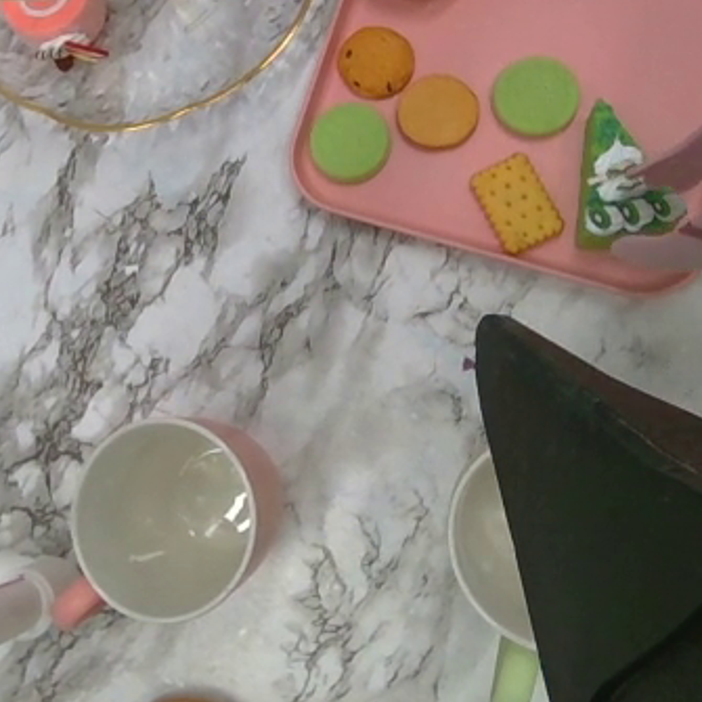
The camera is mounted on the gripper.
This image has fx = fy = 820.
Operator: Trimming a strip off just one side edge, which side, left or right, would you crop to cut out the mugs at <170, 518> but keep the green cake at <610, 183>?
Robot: left
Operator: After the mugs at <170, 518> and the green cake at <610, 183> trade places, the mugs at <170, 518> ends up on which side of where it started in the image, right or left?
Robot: right
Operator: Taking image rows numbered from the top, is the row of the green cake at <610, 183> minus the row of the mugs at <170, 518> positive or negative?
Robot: negative
